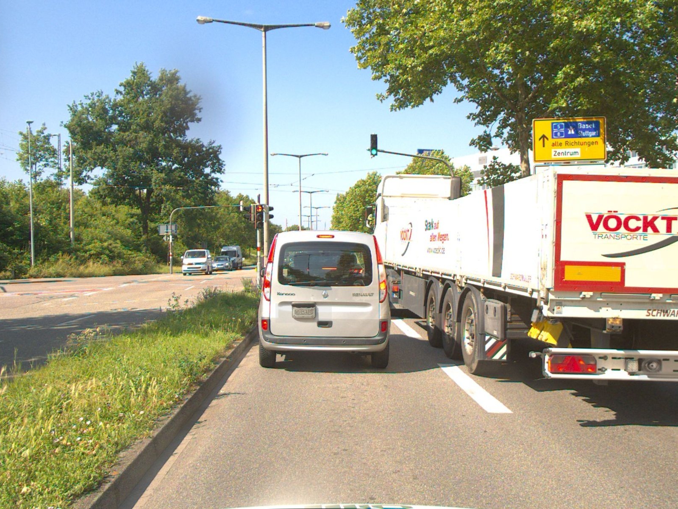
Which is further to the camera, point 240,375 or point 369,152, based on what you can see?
point 369,152

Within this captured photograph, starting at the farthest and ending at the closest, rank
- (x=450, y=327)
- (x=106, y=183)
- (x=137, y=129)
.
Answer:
(x=137, y=129)
(x=106, y=183)
(x=450, y=327)

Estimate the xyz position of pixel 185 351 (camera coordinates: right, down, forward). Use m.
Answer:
(-1.84, 1.11, 8.16)

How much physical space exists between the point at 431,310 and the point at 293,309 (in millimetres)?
3857

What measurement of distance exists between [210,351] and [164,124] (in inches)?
2781

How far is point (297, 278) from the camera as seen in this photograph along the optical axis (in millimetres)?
8875

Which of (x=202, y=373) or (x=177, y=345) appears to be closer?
(x=202, y=373)

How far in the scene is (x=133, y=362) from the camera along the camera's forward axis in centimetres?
760

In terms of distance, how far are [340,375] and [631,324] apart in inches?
144

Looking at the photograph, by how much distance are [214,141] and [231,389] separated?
72167mm

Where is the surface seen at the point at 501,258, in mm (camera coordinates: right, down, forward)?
(1744, 36, 7381)

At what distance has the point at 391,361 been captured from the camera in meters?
9.12

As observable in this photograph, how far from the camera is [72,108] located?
73.1 meters

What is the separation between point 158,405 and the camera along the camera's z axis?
583cm

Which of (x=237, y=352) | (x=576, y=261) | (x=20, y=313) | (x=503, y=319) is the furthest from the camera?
(x=20, y=313)

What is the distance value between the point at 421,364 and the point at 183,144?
69.6 m

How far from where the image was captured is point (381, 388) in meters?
8.17

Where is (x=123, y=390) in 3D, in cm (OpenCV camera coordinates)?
(-186, 111, 588)

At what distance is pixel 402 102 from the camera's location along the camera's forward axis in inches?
842

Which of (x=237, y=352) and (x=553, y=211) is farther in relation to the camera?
(x=237, y=352)

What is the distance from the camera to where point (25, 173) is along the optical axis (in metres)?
58.2

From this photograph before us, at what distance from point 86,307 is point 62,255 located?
30770mm

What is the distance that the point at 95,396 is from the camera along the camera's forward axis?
5.88 m
